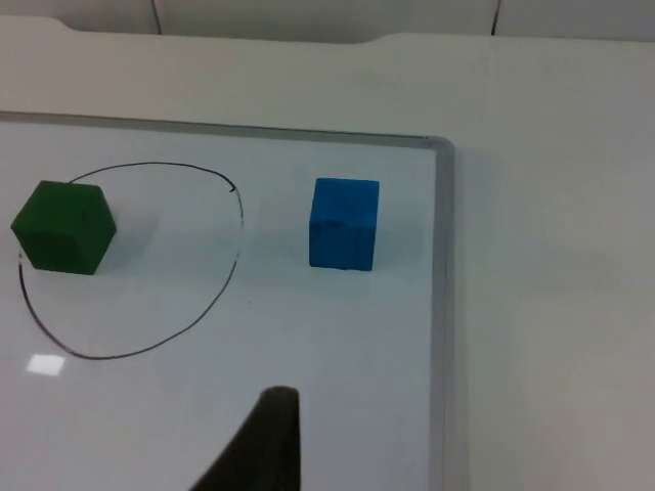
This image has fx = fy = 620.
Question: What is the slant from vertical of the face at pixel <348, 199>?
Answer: 89°

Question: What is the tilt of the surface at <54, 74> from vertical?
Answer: 90°

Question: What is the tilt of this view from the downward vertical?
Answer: 43°

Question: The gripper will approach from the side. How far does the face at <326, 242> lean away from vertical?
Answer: 3°

